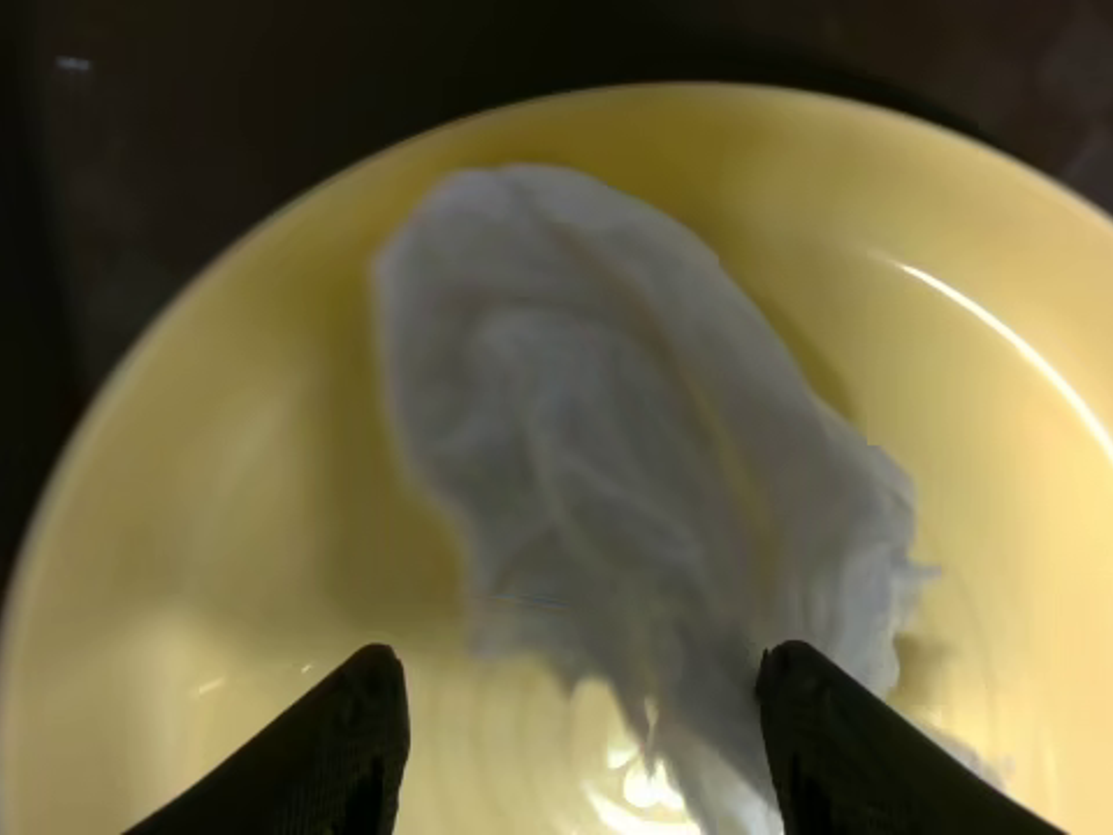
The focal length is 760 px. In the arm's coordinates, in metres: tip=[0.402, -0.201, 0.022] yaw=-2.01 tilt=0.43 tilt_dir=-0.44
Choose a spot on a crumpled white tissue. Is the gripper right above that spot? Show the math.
Crumpled white tissue: pixel (617, 465)
Where the gripper would land: (569, 659)
Gap right in the picture ≈ 0.006 m
Gap up in the picture ≈ 0.027 m
Picture right, in the arm's axes = (cos(yaw), sin(yaw)) = (cos(-2.01), sin(-2.01)) = (-0.425, -0.905)
Picture up, in the arm's axes = (-sin(yaw), cos(yaw)) = (0.905, -0.425)
Move = gap right × picture right + gap up × picture up = 0.006 × (-0.425, -0.905) + 0.027 × (0.905, -0.425) = (0.022, -0.017) m
Target = tip + move = (0.402, -0.201) + (0.022, -0.017) = (0.424, -0.218) m
Length of the move = √(0.022² + (-0.017)²) = 0.028 m
Lined up (within 0.02 m)? 0.028 ≥ 0.02, so no
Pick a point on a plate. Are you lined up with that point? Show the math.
Plate: pixel (177, 511)
Where the gripper would land: (569, 659)
Gap right in the picture ≈ -0.054 m
Gap up in the picture ≈ 0.020 m
Picture right, in the arm's axes = (cos(yaw), sin(yaw)) = (cos(-2.01), sin(-2.01)) = (-0.425, -0.905)
Picture up, in the arm's axes = (-sin(yaw), cos(yaw)) = (0.905, -0.425)
Move = gap right × picture right + gap up × picture up = -0.054 × (-0.425, -0.905) + 0.020 × (0.905, -0.425) = (0.041, 0.040) m
Target = tip + move = (0.402, -0.201) + (0.041, 0.040) = (0.443, -0.161) m
Length of the move = √(0.041² + 0.040²) = 0.057 m
Lined up (within 0.02 m)? 0.057 ≥ 0.02, so no
